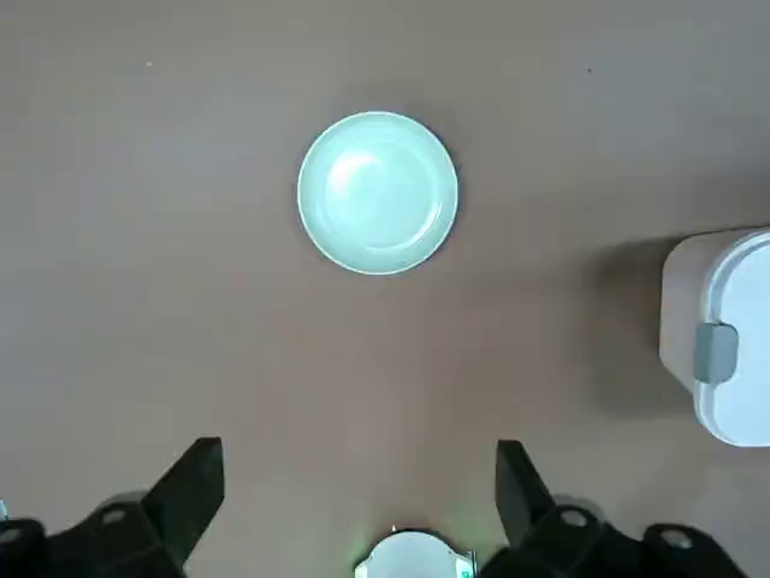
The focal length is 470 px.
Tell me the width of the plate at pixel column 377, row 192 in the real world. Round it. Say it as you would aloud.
twenty centimetres
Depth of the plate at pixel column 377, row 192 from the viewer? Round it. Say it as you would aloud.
sixty centimetres
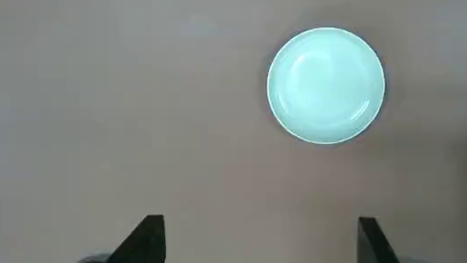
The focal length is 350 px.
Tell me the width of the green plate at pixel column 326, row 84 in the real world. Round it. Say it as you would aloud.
twenty centimetres
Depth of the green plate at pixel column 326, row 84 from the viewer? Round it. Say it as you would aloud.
sixty-one centimetres
